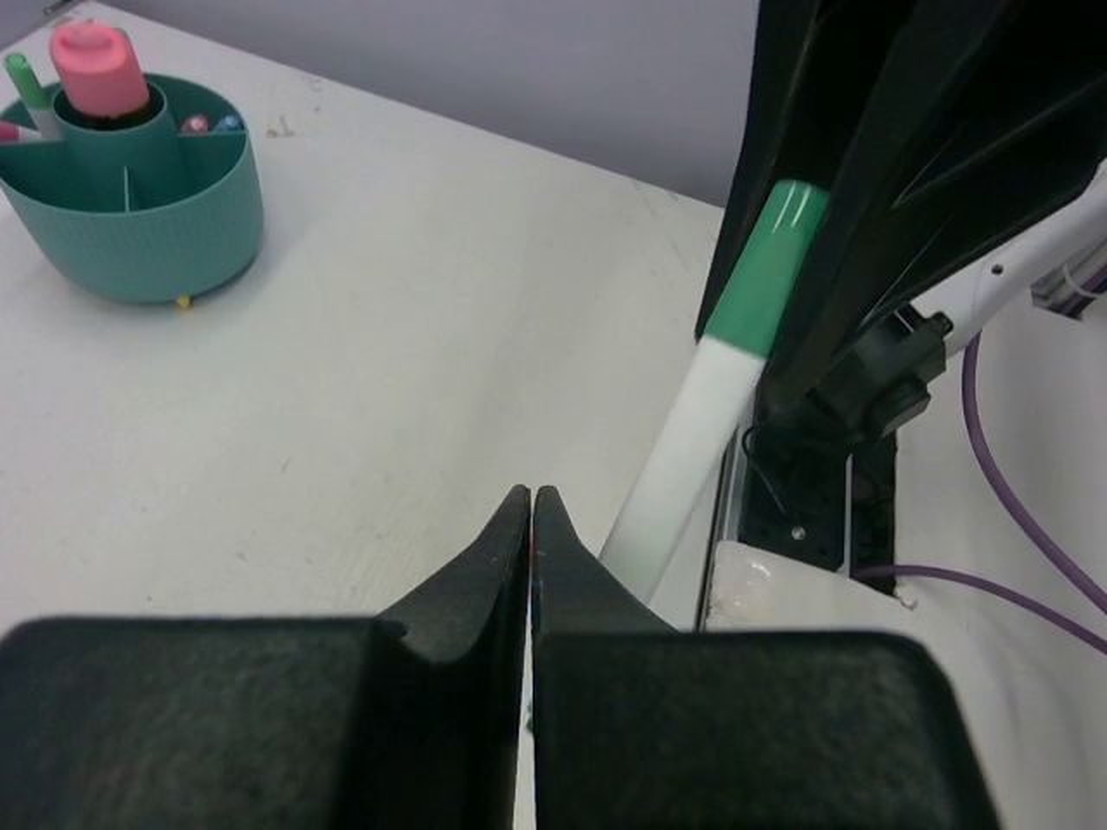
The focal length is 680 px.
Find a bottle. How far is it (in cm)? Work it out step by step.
Pixel: (99, 70)
Endpoints: (60, 83), (134, 54)
Apparent size = sqrt((134 - 60)^2 + (83 - 54)^2) = 79 px
Real size ≈ 4.3 cm
Distance = focal length * real size / apparent size = 680 * 4.3 / 79 = 37.0 cm
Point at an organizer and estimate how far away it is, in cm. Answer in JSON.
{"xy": [149, 234], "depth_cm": 40.7}
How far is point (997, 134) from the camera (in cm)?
11.4
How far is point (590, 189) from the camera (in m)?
0.630
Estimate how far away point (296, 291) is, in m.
0.503
